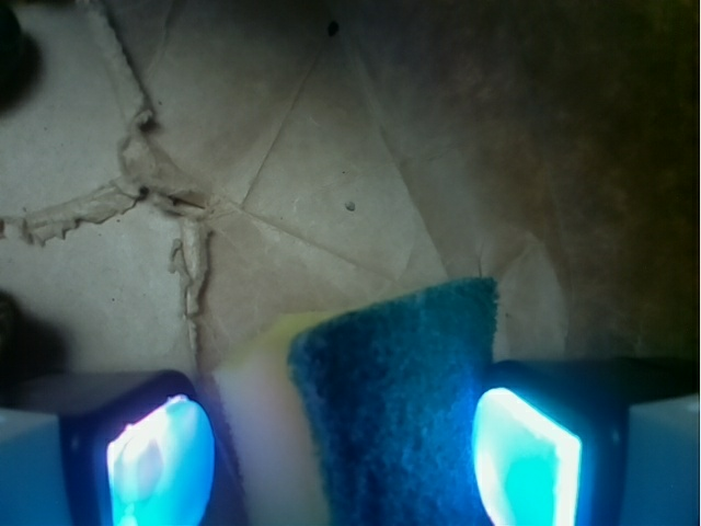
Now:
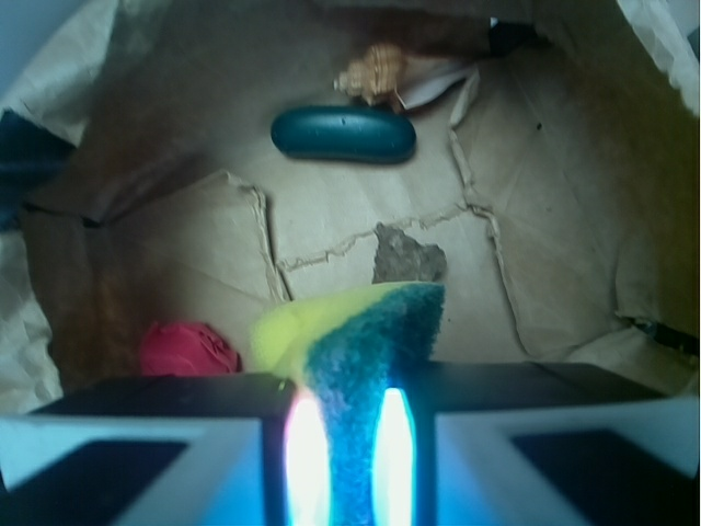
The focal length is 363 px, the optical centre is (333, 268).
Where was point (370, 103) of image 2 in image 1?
out of view
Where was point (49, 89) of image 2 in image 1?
out of view
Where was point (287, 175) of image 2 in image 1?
out of view
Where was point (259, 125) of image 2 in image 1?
out of view
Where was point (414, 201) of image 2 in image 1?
[18, 174]
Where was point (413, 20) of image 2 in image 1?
out of view
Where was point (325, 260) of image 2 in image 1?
out of view
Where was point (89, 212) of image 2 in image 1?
out of view
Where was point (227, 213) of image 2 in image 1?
out of view
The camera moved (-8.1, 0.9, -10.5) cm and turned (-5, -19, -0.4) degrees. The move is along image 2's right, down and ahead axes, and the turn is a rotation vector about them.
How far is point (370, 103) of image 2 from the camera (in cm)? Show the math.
Same point in image 1: out of view, so can't triangulate
Estimated depth ≈ 18.1 cm
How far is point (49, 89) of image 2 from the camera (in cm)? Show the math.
Same point in image 1: out of view, so can't triangulate
Estimated depth ≈ 10.0 cm
